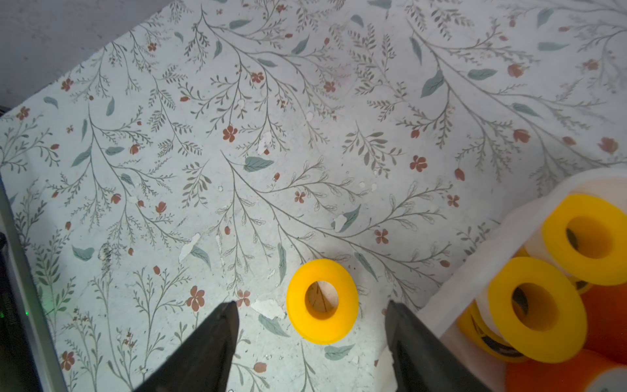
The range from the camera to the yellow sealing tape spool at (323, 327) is 171 mm.
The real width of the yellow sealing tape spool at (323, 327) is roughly 58 mm.
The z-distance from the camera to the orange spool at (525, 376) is 157 mm.
